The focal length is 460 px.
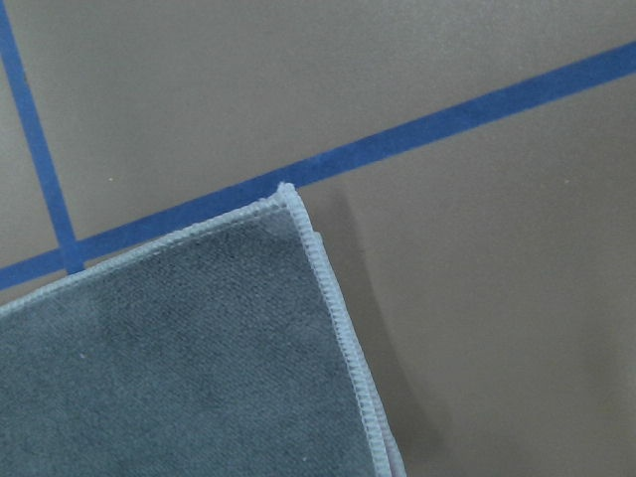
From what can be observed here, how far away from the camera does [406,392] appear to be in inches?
7.04

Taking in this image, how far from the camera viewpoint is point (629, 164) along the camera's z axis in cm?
15.7

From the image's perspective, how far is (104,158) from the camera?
0.675 feet

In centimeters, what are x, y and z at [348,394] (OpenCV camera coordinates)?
(1.2, 6.1, 17.8)

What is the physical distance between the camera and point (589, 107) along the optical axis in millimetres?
159

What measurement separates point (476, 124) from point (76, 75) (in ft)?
0.57

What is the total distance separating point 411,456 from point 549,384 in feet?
0.19

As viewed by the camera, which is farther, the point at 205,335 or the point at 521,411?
the point at 205,335

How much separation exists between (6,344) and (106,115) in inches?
4.73

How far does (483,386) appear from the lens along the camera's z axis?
0.17 m

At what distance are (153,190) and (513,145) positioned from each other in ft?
0.48

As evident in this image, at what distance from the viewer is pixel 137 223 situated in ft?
0.67

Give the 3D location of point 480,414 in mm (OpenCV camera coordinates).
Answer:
(61, 67, 173)

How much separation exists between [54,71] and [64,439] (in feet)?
0.56

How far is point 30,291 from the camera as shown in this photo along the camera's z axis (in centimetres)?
21.9

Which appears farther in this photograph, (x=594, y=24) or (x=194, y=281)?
(x=194, y=281)

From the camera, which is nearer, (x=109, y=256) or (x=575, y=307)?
(x=575, y=307)

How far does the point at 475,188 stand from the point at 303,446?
0.12m

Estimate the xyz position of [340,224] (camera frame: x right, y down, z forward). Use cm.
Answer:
(0.9, -0.5, 18.2)

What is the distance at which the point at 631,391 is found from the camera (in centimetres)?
16.0

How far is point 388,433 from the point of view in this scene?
17.8cm
